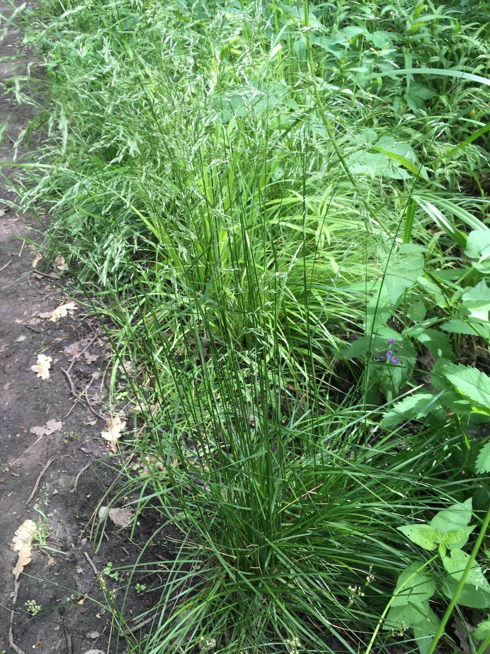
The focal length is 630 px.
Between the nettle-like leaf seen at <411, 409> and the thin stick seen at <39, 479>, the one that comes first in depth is the nettle-like leaf.
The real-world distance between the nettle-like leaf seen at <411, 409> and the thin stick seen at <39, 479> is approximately 0.589 m.
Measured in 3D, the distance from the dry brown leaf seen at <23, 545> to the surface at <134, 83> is 0.661 m.
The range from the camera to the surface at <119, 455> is 1.039 m.
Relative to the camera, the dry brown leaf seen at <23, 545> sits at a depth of 0.921 m.
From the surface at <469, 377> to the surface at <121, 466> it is 0.560 m.
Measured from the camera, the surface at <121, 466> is 1.019 m away.
